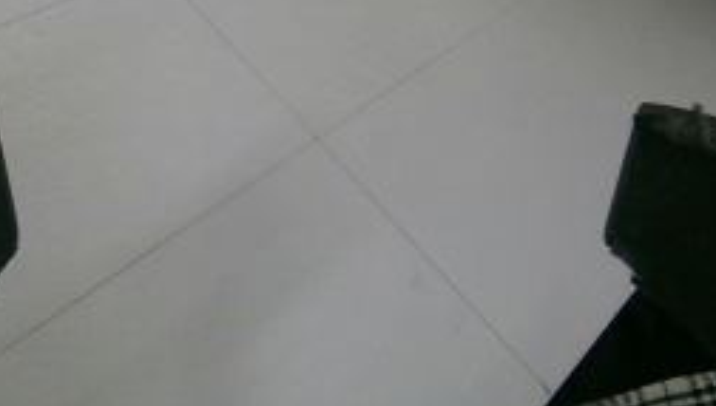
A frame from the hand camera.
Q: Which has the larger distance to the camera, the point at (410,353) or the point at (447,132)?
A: the point at (447,132)
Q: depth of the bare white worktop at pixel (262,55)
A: approximately 9 in
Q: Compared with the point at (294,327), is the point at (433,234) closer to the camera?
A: no
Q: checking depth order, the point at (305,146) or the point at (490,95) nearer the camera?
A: the point at (305,146)
